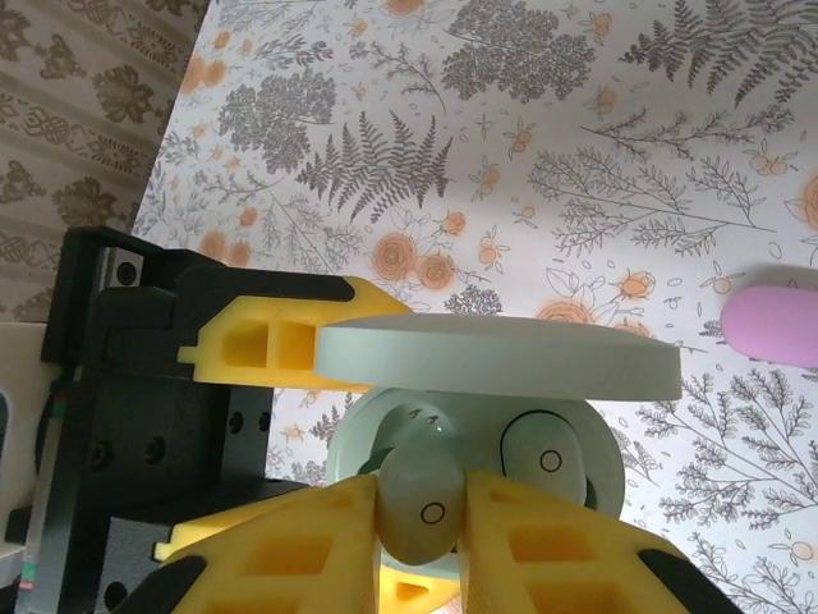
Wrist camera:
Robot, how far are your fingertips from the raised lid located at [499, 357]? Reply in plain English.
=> I'd put it at 1.7 inches.
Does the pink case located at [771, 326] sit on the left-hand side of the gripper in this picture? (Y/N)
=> N.
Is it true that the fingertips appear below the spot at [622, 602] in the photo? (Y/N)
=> N.
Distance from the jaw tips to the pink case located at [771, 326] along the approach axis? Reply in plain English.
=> 6.4 inches.
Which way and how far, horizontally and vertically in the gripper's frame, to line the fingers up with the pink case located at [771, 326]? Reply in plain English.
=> Go 7.5 inches right and 1.9 inches down.
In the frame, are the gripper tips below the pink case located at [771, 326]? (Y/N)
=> Y.
